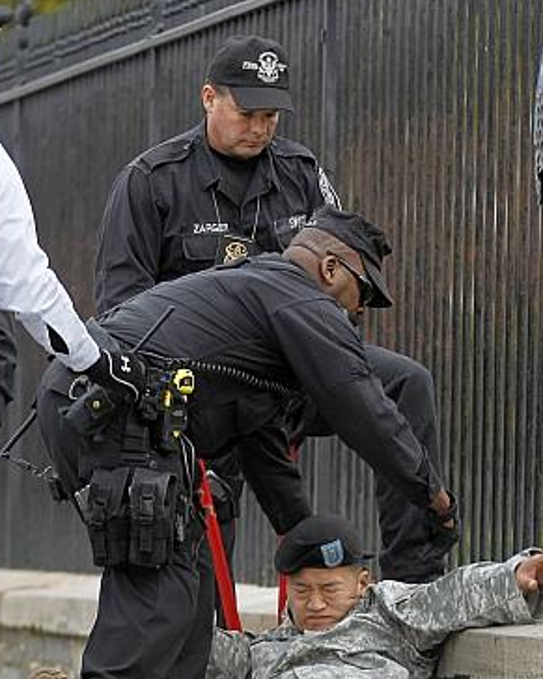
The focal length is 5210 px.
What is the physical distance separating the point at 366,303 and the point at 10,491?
37.3 feet

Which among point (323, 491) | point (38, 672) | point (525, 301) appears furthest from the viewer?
point (323, 491)

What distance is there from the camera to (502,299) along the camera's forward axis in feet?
54.7

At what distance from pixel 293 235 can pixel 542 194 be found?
236cm

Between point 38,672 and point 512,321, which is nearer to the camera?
point 38,672

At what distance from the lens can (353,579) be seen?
15.1 meters

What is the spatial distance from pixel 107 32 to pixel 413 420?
836 centimetres

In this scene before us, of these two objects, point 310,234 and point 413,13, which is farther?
point 413,13

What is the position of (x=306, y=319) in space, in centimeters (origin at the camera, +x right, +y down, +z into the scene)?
(10, -5, 1447)

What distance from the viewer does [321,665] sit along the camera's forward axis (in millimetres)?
14649

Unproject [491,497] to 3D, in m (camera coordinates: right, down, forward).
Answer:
(0.71, 0.51, 16.70)

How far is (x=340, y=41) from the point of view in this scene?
19388 mm

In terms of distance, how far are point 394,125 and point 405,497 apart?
3.18m

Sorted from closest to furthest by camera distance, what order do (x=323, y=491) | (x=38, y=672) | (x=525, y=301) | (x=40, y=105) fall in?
1. (x=38, y=672)
2. (x=525, y=301)
3. (x=323, y=491)
4. (x=40, y=105)

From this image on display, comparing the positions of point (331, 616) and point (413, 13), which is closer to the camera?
point (331, 616)

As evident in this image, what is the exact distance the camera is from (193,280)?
15019mm

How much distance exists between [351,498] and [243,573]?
2.23m

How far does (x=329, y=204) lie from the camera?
16842 millimetres

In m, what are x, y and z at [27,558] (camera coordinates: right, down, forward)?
(-1.21, 1.09, 25.91)

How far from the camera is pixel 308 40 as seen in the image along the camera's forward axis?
20.0 metres

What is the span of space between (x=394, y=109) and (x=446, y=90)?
2.92 feet

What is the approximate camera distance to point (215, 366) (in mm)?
14636

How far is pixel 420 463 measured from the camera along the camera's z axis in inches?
577
